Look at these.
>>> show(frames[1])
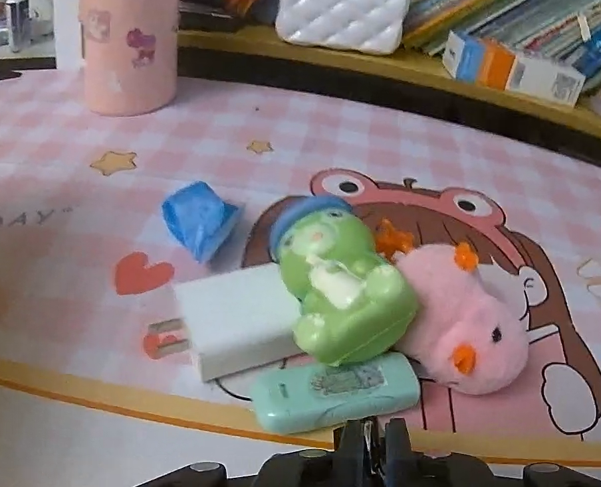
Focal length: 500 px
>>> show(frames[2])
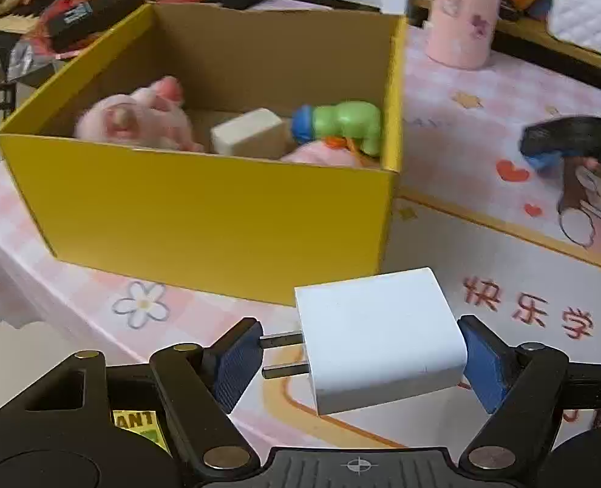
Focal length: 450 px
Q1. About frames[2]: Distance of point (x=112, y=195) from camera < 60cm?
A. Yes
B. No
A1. A. Yes

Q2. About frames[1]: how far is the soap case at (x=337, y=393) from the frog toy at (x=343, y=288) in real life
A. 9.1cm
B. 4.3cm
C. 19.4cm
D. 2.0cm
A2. B. 4.3cm

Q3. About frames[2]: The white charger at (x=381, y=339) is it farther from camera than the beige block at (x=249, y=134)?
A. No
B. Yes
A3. A. No

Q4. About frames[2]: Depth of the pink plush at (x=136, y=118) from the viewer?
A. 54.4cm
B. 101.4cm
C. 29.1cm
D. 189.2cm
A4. C. 29.1cm

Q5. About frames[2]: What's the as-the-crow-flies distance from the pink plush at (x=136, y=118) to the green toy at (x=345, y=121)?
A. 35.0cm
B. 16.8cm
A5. B. 16.8cm

